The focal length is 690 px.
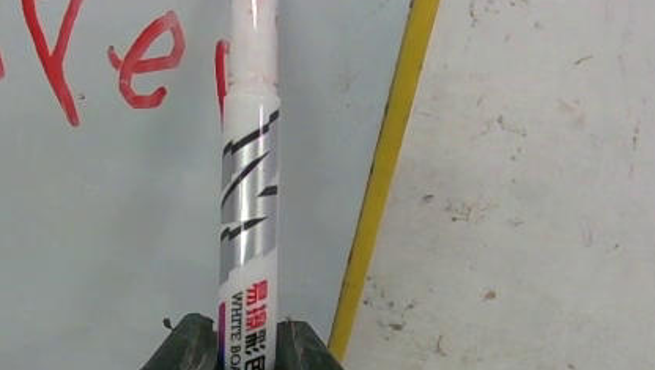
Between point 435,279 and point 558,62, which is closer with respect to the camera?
point 435,279

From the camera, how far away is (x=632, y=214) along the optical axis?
29.8 cm

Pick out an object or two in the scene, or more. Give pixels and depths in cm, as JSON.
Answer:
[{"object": "red marker", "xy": [249, 137], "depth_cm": 11.5}]

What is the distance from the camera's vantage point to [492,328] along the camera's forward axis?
0.27 m

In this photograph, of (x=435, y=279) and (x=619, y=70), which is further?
(x=619, y=70)

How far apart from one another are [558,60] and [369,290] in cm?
13.3

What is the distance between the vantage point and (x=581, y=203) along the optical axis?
11.60 inches

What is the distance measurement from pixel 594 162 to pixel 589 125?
17 mm

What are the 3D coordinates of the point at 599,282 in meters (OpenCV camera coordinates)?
(0.110, 0.040, 0.287)

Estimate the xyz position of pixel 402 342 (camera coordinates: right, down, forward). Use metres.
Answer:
(0.028, 0.061, 0.262)

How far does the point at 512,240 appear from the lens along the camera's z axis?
0.28m

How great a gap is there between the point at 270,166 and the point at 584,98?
22.9cm

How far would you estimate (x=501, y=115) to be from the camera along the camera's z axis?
0.30 m

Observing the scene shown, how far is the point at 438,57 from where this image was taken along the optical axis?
11.77 inches

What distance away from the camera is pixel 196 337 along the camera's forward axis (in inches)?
4.64

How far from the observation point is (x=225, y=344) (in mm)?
111

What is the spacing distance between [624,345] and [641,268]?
33 mm
